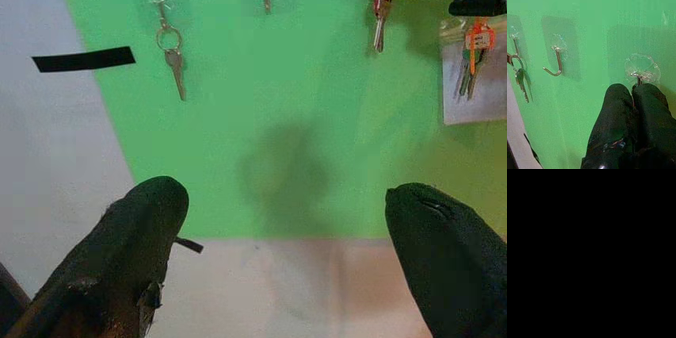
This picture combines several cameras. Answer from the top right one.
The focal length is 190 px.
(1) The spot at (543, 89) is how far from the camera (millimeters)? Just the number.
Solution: 239
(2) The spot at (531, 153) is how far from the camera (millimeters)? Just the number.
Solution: 462
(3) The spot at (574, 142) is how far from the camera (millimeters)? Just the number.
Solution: 226
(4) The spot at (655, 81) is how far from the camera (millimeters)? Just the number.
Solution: 104
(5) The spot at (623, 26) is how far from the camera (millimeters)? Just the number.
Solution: 108
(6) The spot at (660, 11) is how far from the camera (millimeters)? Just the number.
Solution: 88
